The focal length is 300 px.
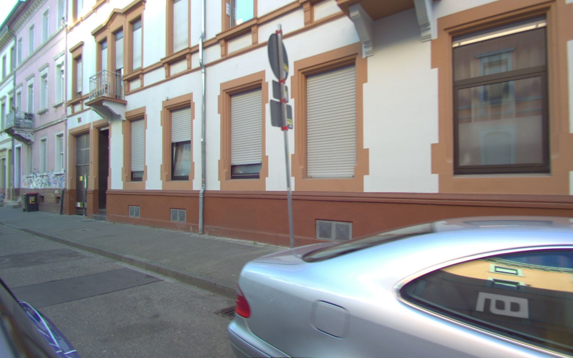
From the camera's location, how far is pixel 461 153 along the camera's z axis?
4.81 metres

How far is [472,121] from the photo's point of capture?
4.97 metres

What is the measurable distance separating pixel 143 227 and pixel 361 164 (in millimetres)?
7717

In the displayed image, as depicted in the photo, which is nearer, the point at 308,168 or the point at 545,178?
the point at 545,178

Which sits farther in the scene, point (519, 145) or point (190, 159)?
point (190, 159)

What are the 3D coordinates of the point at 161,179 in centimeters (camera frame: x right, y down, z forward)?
(-388, 4, 955)

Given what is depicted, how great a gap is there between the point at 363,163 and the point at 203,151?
4.54 metres

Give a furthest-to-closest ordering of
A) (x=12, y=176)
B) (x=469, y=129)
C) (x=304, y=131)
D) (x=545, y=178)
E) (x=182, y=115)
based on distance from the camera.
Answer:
(x=12, y=176)
(x=182, y=115)
(x=304, y=131)
(x=469, y=129)
(x=545, y=178)

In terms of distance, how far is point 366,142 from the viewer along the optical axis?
5.54 m

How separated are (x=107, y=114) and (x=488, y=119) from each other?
40.0 feet

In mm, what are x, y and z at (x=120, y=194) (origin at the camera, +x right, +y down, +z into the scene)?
(-5995, 575, 11025)

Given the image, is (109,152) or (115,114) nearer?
(115,114)

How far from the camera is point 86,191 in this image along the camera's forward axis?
13.5m

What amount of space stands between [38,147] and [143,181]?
38.6 ft

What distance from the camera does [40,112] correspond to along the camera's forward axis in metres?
16.7

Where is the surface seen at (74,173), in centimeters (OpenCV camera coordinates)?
(-1000, -20, 1434)

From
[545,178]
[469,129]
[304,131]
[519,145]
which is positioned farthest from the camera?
[304,131]

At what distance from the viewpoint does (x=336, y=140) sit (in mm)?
6134

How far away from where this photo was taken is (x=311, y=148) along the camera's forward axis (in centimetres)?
649

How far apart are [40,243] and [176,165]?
4146 millimetres

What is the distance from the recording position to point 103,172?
1289 cm

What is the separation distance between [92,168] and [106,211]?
195 cm

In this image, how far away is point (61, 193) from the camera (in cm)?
1467
